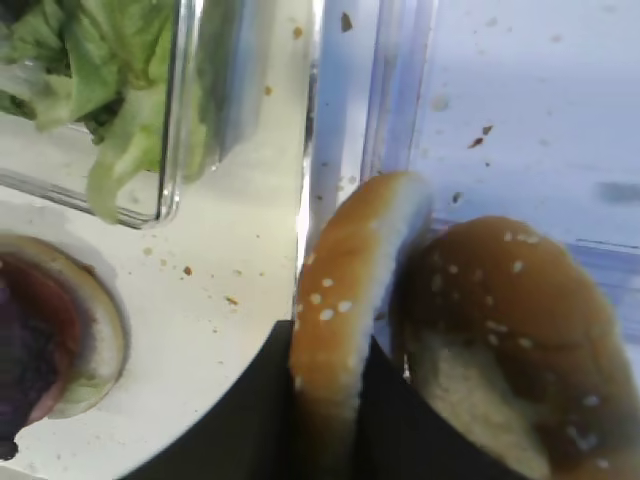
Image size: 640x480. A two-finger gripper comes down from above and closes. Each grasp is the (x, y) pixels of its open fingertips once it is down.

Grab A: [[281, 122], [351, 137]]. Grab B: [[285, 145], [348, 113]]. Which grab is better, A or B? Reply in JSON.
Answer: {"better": "A", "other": "blocked"}

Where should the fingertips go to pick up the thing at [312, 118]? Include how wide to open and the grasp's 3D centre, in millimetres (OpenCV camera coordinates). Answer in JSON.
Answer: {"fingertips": [[279, 124], [350, 139]], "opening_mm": 26, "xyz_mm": [-3, -33, 174]}

